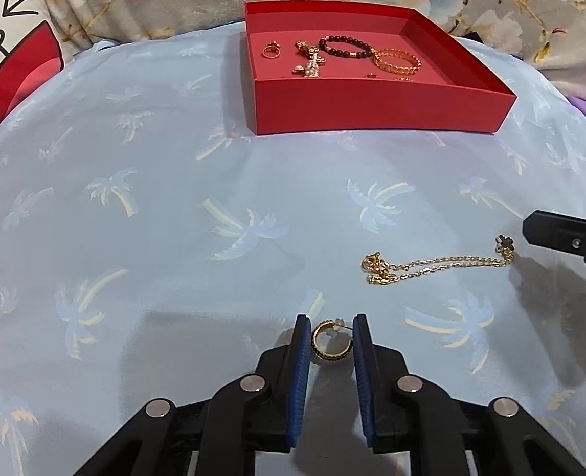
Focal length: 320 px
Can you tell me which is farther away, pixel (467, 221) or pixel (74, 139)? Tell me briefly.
Of the two, pixel (467, 221) and pixel (74, 139), the farther is pixel (74, 139).
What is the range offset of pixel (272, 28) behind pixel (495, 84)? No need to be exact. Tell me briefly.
Seen from the camera, pixel (272, 28) lies further off than pixel (495, 84) by about 11cm.
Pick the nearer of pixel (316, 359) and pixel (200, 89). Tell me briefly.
Out of pixel (316, 359) and pixel (200, 89), closest to the camera is pixel (316, 359).
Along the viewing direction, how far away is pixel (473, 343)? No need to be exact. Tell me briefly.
The distance between the lens and pixel (473, 343) is 13cm.
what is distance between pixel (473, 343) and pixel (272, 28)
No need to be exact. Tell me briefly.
As the crow flies, pixel (473, 343) to pixel (272, 28) is 42cm.
